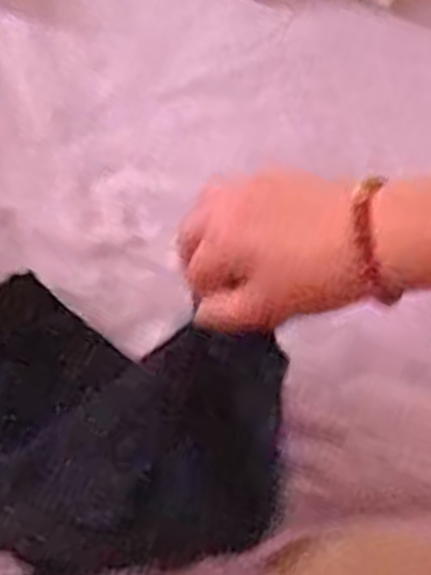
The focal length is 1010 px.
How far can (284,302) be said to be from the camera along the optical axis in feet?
1.61

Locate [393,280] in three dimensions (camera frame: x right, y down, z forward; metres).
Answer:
(0.080, -0.004, 0.455)

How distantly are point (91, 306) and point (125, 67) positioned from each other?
17.6cm

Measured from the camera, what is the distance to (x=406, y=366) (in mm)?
614

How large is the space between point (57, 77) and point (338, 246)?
0.989 feet

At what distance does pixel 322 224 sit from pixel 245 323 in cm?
6.6

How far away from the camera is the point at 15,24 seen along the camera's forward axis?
70.0 cm

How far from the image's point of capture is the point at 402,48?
69.7cm

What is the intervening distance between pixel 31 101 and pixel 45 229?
9.8 centimetres

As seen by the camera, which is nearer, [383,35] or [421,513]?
[421,513]

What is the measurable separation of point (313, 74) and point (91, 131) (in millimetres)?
157

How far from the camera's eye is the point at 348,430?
0.61 meters

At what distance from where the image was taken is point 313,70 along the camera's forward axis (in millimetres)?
686

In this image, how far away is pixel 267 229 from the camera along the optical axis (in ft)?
1.61

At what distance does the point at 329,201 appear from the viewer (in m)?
0.47

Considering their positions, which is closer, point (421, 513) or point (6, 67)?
point (421, 513)

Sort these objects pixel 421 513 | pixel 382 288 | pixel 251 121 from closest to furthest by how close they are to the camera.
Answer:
1. pixel 382 288
2. pixel 421 513
3. pixel 251 121

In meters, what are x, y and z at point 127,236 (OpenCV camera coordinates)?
(-0.057, -0.033, 0.649)

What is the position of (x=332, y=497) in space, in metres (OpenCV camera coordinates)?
(0.067, 0.120, 0.592)

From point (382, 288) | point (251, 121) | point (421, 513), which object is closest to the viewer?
point (382, 288)

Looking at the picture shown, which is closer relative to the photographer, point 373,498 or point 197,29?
point 373,498

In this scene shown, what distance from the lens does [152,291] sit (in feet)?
2.08

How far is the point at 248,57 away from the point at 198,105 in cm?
4.8
